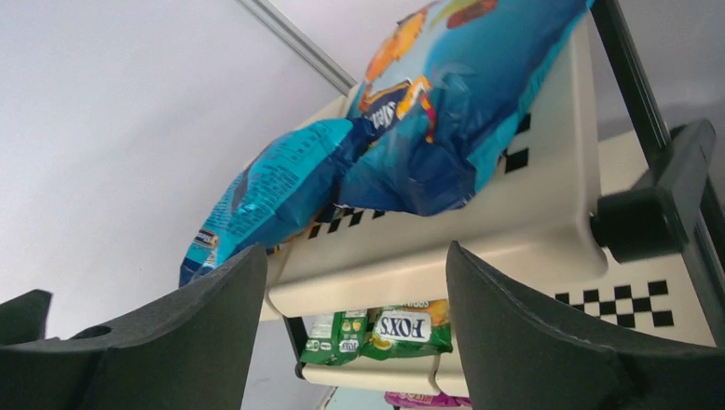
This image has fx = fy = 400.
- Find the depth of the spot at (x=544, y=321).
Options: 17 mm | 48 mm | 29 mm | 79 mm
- 79 mm
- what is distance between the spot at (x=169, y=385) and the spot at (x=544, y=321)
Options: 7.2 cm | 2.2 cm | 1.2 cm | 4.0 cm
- 7.2 cm
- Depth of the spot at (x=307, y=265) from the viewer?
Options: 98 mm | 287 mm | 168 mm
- 287 mm
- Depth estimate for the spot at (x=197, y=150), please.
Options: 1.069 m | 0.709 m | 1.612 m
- 0.709 m
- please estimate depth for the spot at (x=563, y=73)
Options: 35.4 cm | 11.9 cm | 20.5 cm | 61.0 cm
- 20.5 cm
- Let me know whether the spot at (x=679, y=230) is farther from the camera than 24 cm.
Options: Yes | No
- No
